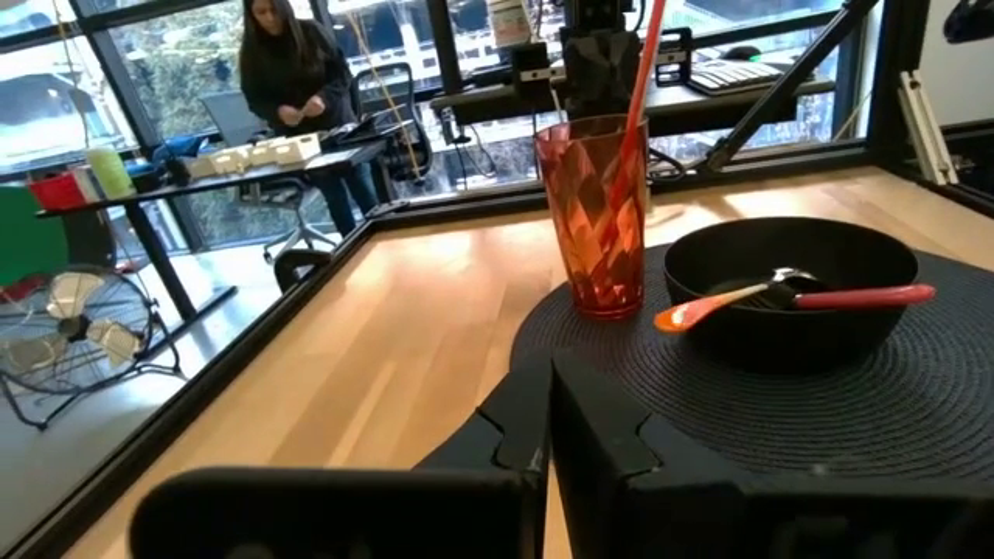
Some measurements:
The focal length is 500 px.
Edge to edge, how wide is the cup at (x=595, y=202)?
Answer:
Around 7.5 cm, I'd say.
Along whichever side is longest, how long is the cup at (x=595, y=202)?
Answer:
It's about 18.2 cm long.
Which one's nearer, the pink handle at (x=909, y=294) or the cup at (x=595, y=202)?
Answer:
The pink handle is closest.
